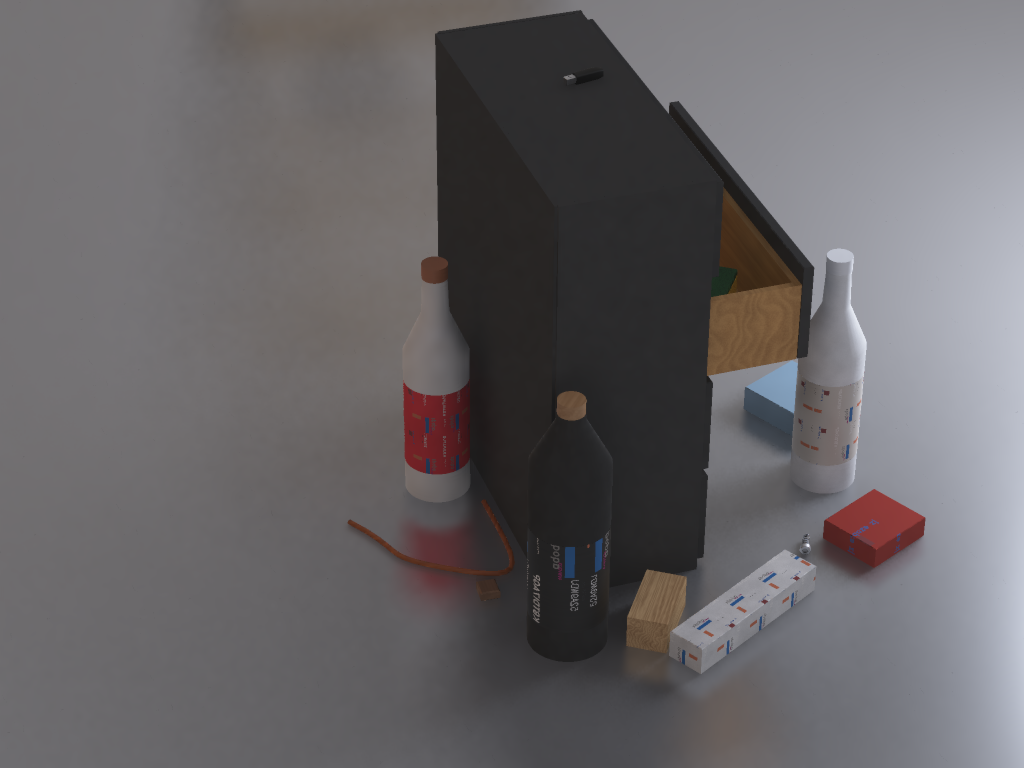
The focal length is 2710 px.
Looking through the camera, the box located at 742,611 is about 10 feet away.
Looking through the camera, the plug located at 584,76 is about 10 feet away.
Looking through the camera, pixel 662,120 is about 9 feet away.
